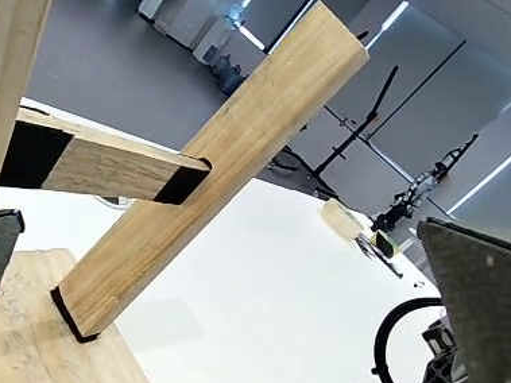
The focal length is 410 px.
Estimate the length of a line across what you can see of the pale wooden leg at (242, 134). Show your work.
True span ≈ 22.3 cm
Opposite edges: (66, 316), (345, 29)
Span in the image = √((345 - 66)² + (316 - 29)²) = 400 px
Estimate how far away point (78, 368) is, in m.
0.234
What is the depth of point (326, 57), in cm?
18.8
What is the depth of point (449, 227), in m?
0.088
